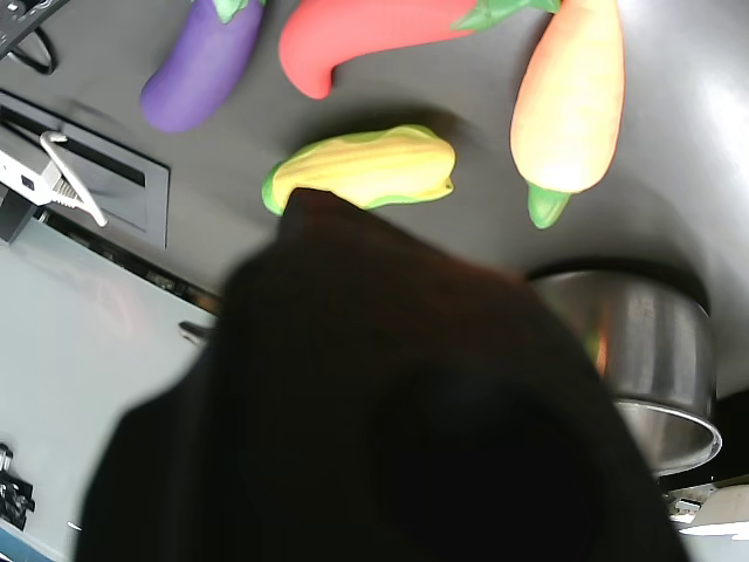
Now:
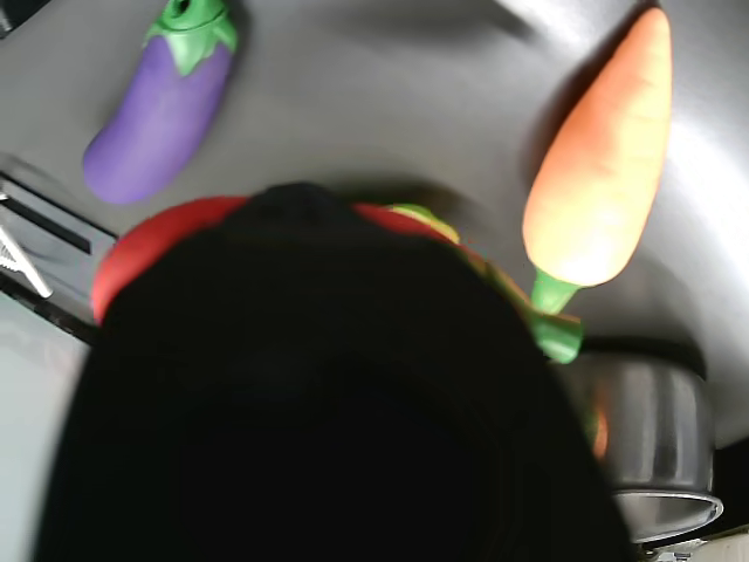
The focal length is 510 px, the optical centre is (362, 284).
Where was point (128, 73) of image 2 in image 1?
[178, 24]
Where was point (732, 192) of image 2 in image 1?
[705, 118]
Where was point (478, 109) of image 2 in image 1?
[466, 43]
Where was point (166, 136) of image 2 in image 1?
[212, 72]
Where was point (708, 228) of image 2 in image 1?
[688, 152]
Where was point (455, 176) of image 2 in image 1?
[455, 101]
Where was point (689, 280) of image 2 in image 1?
[678, 203]
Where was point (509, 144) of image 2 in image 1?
[496, 72]
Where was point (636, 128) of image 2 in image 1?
[591, 51]
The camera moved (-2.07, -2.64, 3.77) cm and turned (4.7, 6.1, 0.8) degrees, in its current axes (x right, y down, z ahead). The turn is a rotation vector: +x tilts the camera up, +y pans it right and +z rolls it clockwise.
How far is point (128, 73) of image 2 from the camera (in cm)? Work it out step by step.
Same point in image 1: (178, 24)
Lens distortion: too large to triangulate
Depth ≈ 19.9 cm
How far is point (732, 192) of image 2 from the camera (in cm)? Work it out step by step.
Same point in image 1: (705, 118)
Lens distortion: too large to triangulate
Depth ≈ 17.3 cm
